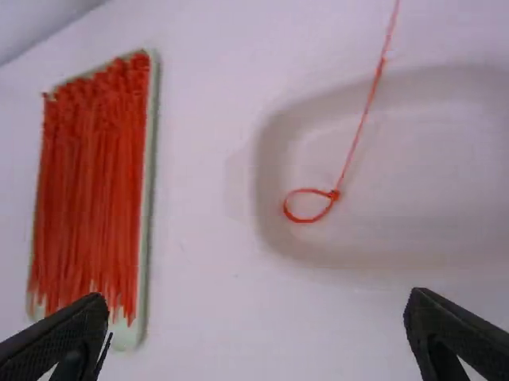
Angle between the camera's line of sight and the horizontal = 58 degrees
